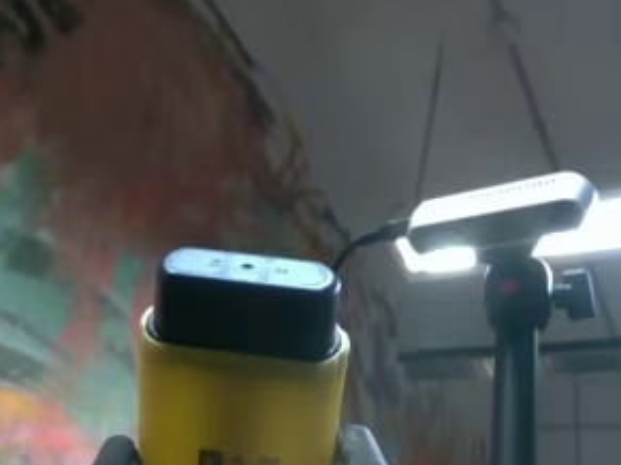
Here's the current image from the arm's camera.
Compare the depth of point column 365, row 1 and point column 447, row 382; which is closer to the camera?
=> Point column 365, row 1.
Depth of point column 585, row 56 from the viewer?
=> 1.86 meters.
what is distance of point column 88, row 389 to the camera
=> 1.16 meters.
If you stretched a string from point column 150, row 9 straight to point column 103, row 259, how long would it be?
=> 0.59 meters.
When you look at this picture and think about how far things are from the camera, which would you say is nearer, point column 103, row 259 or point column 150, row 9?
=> Point column 103, row 259.
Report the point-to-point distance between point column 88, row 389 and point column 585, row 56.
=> 1.47 meters.
